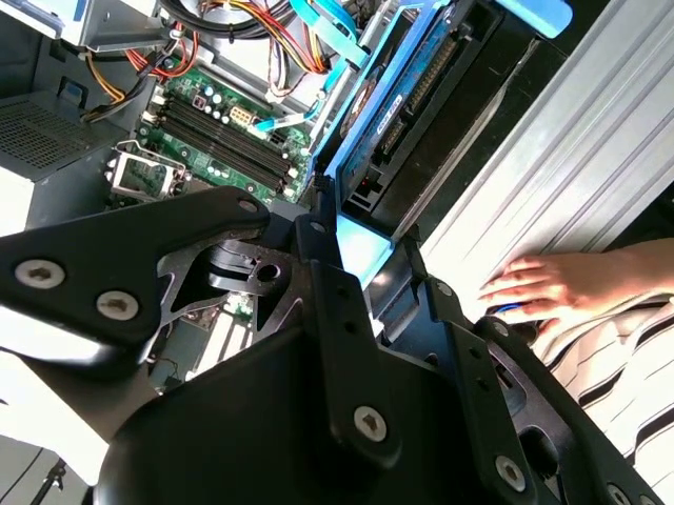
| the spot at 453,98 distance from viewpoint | 13.4 centimeters |
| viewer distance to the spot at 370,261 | 15.4 centimeters |
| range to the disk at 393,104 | 14.2 centimeters |
